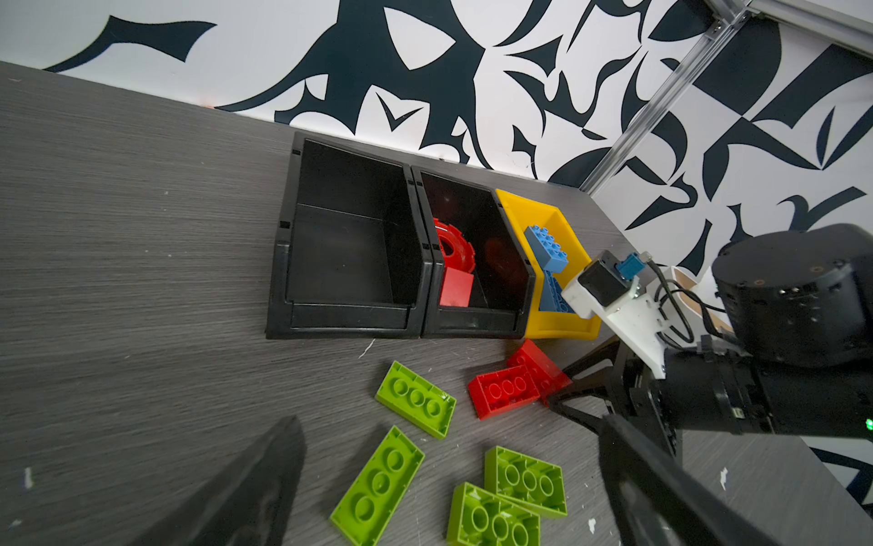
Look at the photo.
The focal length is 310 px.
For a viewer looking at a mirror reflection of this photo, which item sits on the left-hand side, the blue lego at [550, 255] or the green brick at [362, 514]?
the blue lego
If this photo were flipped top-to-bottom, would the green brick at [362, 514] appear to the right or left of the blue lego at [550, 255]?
left
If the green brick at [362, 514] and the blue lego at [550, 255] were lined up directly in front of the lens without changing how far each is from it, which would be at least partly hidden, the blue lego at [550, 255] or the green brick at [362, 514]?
the blue lego
